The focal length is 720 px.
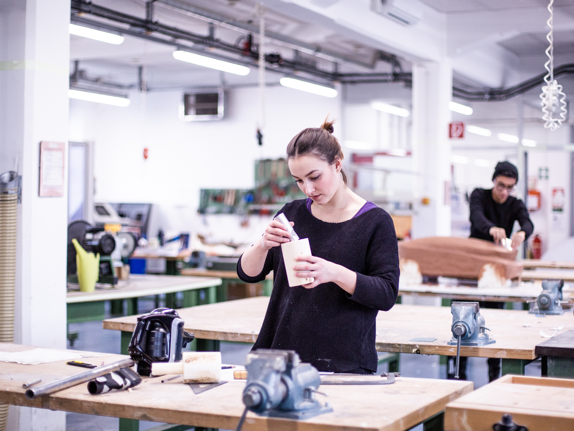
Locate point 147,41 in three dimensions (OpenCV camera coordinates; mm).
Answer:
(-1928, -2400, 9956)

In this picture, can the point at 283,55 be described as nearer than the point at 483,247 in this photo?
No

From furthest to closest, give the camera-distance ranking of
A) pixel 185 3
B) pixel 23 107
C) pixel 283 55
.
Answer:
pixel 283 55 > pixel 185 3 > pixel 23 107

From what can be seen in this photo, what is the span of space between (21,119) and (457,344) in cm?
264

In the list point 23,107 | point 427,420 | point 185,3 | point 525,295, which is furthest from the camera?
point 185,3

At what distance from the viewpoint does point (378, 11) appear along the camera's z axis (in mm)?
7498

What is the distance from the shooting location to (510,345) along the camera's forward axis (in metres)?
2.94

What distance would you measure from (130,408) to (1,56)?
279 centimetres

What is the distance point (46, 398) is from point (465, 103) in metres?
12.9

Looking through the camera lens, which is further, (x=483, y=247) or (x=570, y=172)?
(x=570, y=172)

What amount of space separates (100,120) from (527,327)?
11621 mm

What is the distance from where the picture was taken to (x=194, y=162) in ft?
43.4

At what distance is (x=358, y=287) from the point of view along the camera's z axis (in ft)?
6.87

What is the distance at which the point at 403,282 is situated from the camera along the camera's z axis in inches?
224

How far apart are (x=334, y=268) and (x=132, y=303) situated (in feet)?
15.9

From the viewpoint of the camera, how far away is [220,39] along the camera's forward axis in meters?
10.1

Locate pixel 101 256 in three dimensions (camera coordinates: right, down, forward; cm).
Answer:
(-135, 30, 528)

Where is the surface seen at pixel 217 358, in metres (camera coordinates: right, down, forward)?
(-0.21, 0.42, 2.13)

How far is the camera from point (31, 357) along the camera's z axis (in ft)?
8.39

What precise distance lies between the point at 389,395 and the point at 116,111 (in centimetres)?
1258

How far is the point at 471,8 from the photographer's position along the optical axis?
8547 mm

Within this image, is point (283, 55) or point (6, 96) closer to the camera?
point (6, 96)

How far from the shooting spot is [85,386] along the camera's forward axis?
2121 mm
